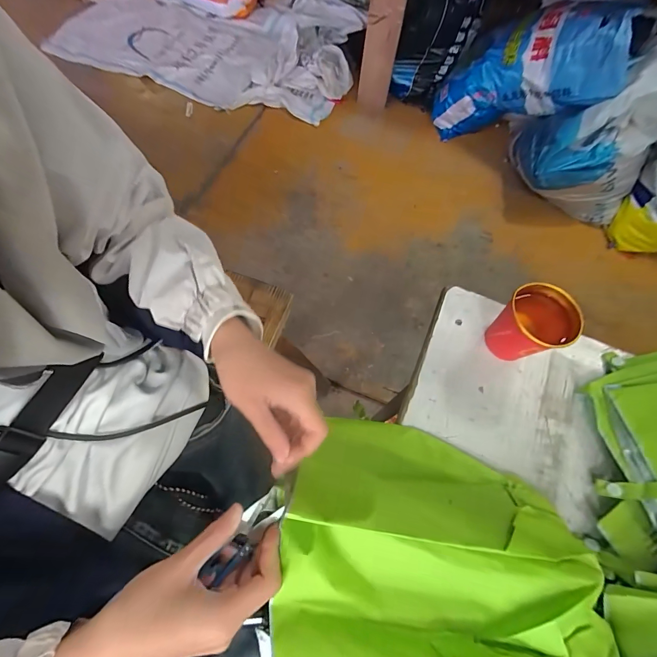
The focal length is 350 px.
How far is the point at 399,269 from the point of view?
1.331 meters

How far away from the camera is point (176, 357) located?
0.390 metres

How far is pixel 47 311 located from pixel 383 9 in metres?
1.663

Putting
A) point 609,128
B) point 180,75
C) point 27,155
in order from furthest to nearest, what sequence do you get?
point 180,75 > point 609,128 > point 27,155

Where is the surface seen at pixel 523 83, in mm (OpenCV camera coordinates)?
(720, -901, 1272)

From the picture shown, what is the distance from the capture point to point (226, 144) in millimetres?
1639

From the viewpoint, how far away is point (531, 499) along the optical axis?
347 millimetres

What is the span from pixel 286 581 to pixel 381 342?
101.1 cm

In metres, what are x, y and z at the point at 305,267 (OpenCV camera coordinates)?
(-0.087, -0.232, 1.317)

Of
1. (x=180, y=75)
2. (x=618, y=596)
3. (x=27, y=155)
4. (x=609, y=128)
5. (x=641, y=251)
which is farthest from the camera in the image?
(x=180, y=75)

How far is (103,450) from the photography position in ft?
1.056

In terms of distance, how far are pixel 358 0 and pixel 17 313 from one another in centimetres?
250.8

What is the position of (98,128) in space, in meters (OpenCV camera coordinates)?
(-0.197, -0.172, 0.297)

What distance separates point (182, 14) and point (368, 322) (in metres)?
2.126

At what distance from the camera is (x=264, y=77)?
66.56 inches

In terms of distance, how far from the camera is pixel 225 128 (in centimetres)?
165.9

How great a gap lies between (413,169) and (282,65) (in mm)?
856

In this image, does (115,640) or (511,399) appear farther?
(511,399)

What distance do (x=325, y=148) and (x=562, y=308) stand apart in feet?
4.836

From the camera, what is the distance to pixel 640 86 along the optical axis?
111.4 cm

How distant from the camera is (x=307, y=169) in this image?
1.529 metres

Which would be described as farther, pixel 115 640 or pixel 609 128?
pixel 609 128

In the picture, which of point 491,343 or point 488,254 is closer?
point 491,343
